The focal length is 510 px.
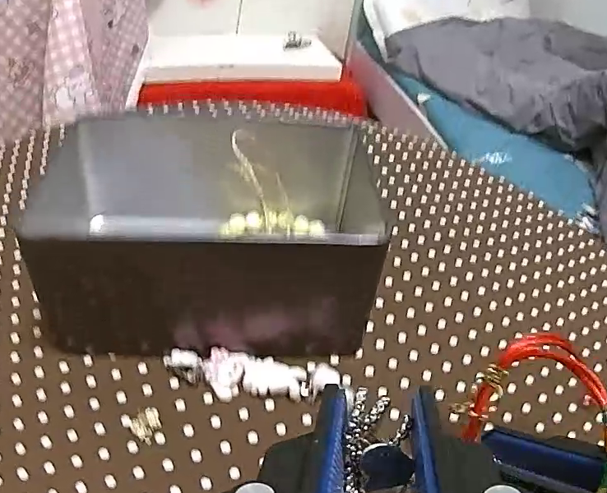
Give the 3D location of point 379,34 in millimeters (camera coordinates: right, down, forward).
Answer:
(205, -619, 1388)

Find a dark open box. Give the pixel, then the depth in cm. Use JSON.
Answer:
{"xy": [203, 260], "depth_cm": 17.7}

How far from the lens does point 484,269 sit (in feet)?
0.911

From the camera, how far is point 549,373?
22.1 centimetres

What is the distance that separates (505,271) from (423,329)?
0.249 feet

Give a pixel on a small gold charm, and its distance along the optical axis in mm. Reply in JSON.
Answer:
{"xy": [145, 422], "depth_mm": 183}

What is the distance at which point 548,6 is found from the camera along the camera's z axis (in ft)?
5.219

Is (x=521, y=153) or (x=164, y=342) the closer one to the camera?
(x=164, y=342)

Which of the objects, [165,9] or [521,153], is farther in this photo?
[165,9]

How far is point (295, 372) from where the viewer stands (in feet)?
0.661

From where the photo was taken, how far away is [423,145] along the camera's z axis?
37.5 centimetres

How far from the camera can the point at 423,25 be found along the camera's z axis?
1.330m

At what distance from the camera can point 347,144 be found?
0.812 ft

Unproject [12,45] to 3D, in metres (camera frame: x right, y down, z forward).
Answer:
(-0.509, -0.344, 0.724)

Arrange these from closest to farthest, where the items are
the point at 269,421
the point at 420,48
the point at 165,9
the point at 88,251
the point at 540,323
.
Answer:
1. the point at 88,251
2. the point at 269,421
3. the point at 540,323
4. the point at 420,48
5. the point at 165,9

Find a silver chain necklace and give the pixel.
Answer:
[362,475]

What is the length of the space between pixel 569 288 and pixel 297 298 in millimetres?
179

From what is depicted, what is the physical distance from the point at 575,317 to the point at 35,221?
0.271 metres

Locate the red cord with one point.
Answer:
(549, 355)

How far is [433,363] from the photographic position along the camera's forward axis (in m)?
0.222

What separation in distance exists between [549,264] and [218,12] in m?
1.442
